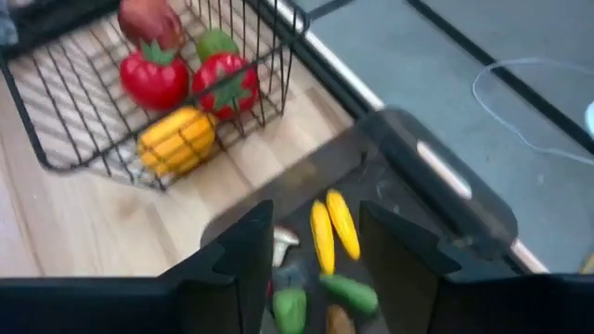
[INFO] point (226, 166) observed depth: 32.6 cm
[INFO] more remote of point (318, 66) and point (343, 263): point (318, 66)
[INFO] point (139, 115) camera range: 35.8 cm
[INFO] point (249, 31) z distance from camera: 40.5 cm
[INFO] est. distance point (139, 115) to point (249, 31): 17.8 cm
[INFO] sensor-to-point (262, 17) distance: 41.1 cm
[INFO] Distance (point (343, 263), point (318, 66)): 22.3 cm
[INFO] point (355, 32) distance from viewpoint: 152.9 cm
